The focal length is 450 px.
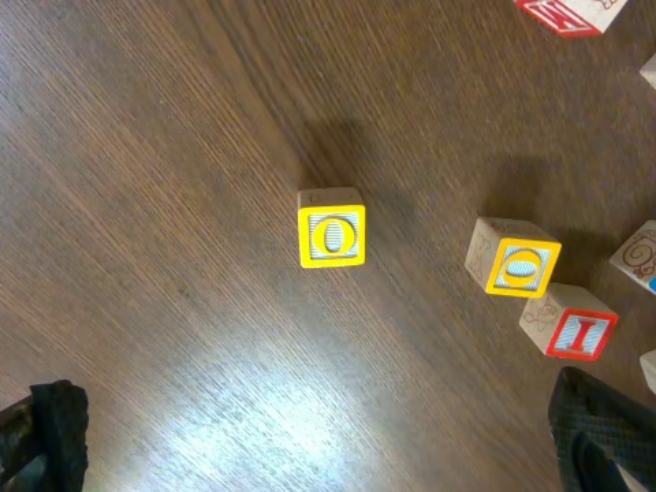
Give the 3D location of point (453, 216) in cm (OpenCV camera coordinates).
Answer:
(6.5, -1.5, 23.7)

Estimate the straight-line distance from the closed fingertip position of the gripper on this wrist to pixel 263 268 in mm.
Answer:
151

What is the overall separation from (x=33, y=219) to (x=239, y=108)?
0.405 feet

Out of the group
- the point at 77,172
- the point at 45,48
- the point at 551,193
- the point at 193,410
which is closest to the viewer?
the point at 45,48

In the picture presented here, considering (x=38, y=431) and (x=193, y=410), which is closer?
(x=38, y=431)

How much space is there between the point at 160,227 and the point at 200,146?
48mm

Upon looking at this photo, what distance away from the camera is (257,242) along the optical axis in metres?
0.235

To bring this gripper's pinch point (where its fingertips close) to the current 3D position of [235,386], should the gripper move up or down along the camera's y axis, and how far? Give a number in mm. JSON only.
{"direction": "down", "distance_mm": 53}

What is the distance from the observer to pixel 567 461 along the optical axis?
8.3 centimetres

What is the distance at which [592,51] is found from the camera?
210mm

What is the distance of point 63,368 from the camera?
10.22 inches

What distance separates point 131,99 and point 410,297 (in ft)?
0.582

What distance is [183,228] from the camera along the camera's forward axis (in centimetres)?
22.9

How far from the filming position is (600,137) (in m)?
0.226

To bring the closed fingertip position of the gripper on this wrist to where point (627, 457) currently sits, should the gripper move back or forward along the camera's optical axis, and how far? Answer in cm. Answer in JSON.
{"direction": "back", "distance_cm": 2.8}

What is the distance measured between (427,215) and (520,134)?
0.059 metres

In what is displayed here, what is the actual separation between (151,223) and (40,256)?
0.213ft

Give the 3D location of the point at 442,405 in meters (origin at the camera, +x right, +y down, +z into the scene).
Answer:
(0.073, 0.102, 0.288)

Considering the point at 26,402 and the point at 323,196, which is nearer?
the point at 26,402

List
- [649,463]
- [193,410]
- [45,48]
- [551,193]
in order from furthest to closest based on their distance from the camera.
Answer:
[193,410]
[551,193]
[45,48]
[649,463]

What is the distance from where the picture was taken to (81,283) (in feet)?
0.781

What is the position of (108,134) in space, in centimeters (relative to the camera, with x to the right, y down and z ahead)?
(-10.6, -5.4, 20.8)

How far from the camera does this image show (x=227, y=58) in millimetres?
199

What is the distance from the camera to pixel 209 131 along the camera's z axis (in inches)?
8.32

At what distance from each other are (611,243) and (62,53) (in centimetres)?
29.4

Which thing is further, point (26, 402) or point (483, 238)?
point (483, 238)

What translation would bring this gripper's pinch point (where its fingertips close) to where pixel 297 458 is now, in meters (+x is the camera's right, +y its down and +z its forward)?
(-0.015, 0.110, 0.204)
